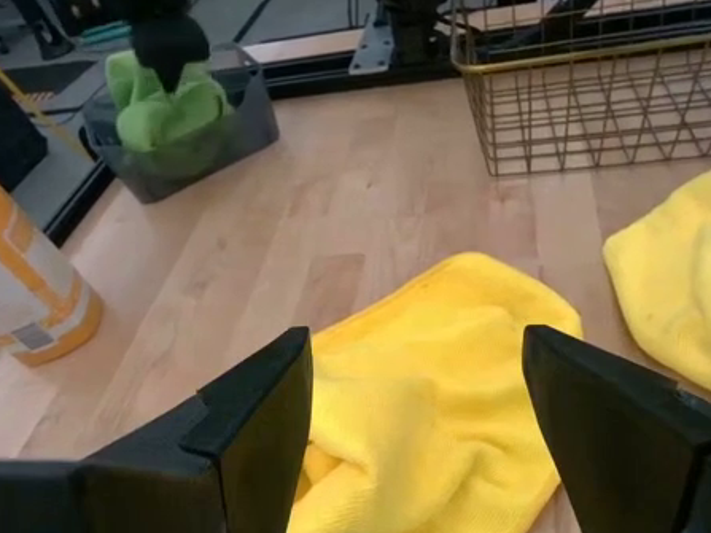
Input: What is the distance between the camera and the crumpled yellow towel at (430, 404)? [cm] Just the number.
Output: 30.1
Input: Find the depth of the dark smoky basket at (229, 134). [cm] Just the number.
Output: 57.4
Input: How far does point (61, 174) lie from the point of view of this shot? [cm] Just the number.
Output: 257.8
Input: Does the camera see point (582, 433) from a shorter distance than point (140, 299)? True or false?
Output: True
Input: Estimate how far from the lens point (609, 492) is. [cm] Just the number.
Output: 7.4
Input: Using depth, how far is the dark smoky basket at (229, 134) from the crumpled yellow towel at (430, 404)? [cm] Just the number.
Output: 39.9
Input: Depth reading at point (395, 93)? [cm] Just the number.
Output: 62.4
